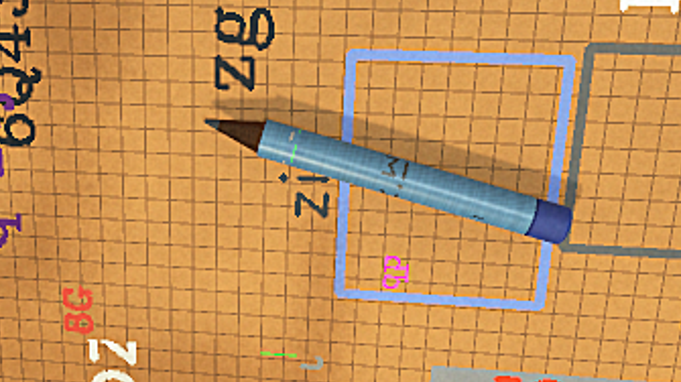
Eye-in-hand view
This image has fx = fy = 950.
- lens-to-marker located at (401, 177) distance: 32.0 centimetres
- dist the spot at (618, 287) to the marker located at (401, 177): 8.7 centimetres
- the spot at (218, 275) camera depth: 34.6 centimetres
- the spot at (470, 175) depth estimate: 33.2 centimetres
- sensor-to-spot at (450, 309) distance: 34.6 centimetres
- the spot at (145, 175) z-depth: 33.6 centimetres
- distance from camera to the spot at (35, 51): 32.5 centimetres
